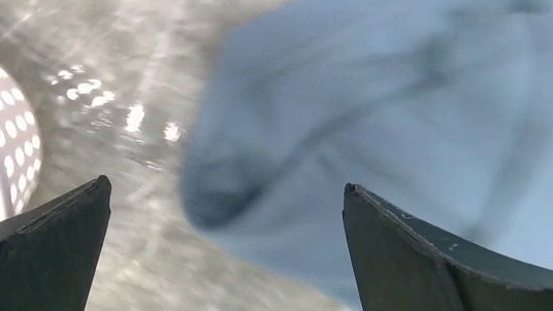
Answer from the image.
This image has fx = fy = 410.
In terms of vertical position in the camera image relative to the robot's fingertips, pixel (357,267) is further down.
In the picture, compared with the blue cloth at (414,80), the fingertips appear lower.
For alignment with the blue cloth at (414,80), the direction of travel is right.
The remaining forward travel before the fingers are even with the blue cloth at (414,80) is 7 centimeters.
